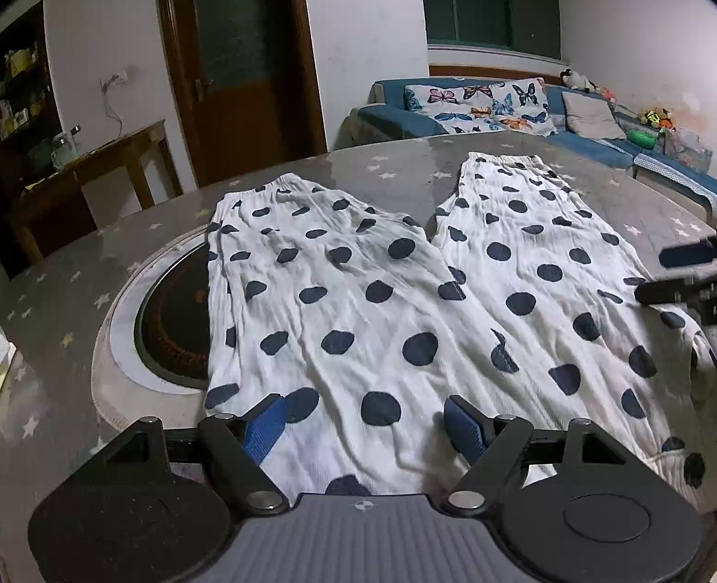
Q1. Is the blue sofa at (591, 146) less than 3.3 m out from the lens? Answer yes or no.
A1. yes

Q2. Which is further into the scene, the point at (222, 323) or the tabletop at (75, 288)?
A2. The tabletop at (75, 288) is deeper.

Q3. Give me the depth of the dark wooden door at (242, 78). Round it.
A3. Around 191 cm.

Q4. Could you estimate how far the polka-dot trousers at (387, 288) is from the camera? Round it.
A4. Somewhere near 23 cm.

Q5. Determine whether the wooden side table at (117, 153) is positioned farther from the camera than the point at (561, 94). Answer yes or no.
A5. no

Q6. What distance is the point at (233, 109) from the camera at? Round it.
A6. Its depth is about 200 cm.

